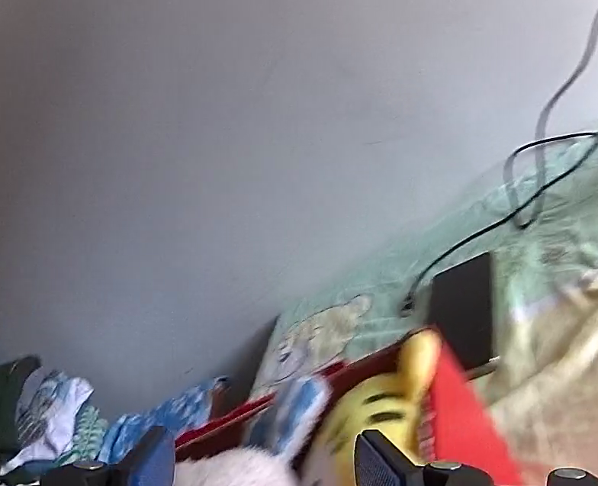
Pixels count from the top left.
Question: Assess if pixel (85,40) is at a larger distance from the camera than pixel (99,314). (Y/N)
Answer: N.

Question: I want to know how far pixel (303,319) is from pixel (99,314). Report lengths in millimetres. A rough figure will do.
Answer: Roughly 360mm.

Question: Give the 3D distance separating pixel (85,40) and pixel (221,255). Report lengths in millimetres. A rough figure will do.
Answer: Roughly 352mm.

